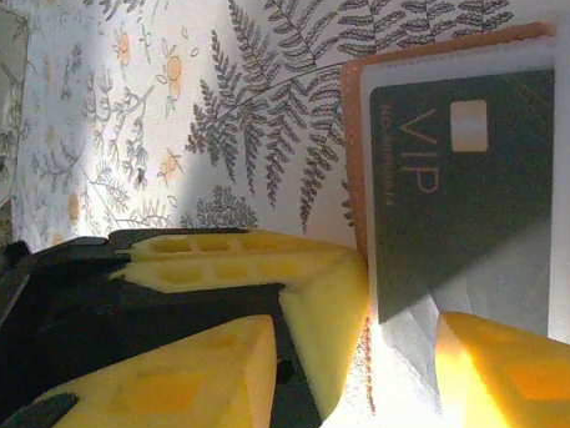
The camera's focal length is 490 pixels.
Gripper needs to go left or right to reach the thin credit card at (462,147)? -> right
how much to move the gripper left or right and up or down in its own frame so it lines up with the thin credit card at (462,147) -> 2.4cm to the right, 2.7cm up
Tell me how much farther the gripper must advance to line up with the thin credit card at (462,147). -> 2.9cm
